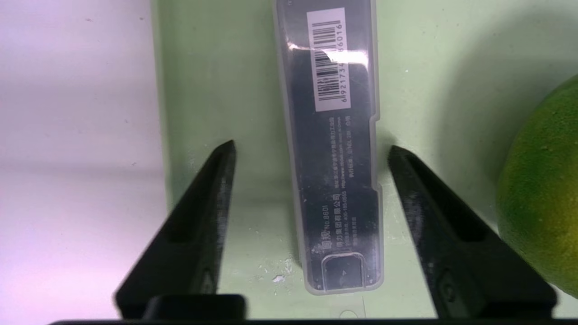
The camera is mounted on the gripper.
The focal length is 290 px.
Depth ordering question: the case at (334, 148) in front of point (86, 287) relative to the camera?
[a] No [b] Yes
[b] Yes
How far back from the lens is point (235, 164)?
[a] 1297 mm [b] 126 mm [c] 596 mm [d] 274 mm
[b] 126 mm
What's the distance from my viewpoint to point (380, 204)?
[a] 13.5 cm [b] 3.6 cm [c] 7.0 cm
[a] 13.5 cm
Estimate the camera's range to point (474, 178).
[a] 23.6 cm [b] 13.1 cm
[b] 13.1 cm
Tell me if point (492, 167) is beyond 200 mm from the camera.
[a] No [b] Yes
[a] No
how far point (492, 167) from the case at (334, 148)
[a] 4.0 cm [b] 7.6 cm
[b] 7.6 cm
